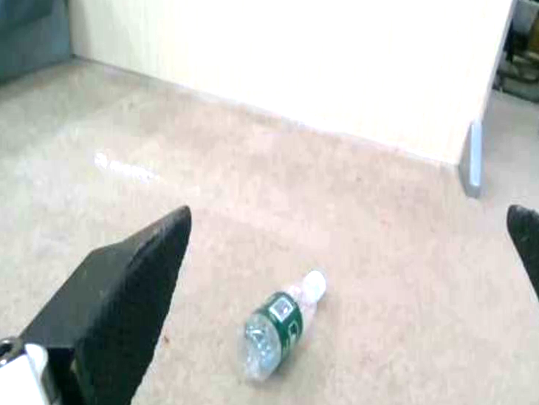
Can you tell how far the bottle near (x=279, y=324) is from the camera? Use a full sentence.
The camera is separated from the bottle near (x=279, y=324) by 44 centimeters.
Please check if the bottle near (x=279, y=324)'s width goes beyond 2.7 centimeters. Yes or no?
Yes.
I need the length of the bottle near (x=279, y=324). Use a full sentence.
The longest measurement of the bottle near (x=279, y=324) is around 16 centimeters.
